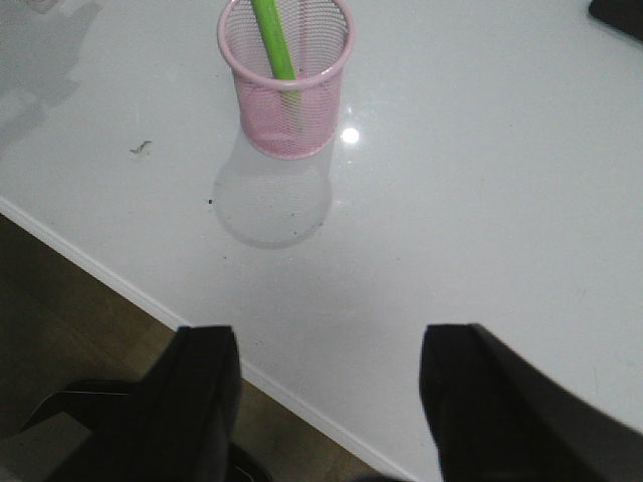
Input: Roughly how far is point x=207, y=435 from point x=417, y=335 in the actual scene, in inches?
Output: 11.3 inches.
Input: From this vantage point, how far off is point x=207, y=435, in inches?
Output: 3.3 inches.
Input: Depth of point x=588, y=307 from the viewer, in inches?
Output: 14.4 inches.
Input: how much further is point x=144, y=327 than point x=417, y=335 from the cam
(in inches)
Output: 29.6 inches.
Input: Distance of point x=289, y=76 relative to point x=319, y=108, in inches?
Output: 1.4 inches.
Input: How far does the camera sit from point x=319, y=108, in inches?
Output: 13.8 inches.
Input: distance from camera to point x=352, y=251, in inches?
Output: 14.8 inches.
